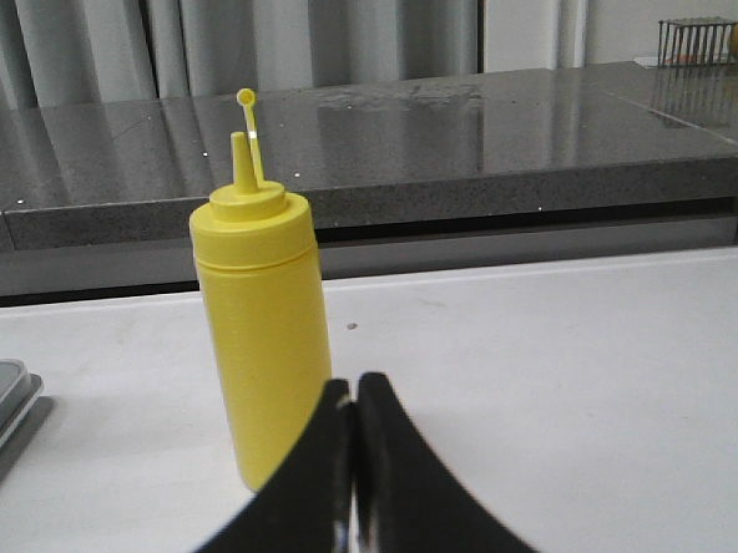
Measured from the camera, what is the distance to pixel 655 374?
43.0 centimetres

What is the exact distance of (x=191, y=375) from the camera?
470 mm

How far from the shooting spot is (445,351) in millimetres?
473

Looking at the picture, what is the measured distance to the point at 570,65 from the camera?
1.10m

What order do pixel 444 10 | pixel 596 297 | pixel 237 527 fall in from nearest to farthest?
pixel 237 527 → pixel 596 297 → pixel 444 10

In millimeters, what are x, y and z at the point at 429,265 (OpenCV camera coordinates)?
(60, -11, 614)

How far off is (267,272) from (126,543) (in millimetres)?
170

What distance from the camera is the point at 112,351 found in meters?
0.51

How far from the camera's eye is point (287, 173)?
61.7 cm

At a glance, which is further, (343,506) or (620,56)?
(620,56)

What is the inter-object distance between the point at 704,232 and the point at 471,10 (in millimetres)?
642

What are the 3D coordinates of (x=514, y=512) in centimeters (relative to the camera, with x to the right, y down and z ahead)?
(7.7, 12.5, 33.4)

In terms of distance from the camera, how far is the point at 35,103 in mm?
1107

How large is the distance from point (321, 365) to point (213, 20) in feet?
3.01

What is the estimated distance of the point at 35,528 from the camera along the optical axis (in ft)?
1.14

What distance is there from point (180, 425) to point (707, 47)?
1070 mm

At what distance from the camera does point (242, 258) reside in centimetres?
28.8

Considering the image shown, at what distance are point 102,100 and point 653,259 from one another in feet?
3.16

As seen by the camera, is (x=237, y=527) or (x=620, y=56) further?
(x=620, y=56)

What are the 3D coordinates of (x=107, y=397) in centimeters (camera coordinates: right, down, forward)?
(-19.1, 8.9, 45.2)

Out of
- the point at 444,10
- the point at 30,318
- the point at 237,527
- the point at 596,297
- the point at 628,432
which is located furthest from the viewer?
the point at 444,10

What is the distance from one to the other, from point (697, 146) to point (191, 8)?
32.40 inches

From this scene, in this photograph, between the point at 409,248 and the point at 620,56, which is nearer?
the point at 409,248
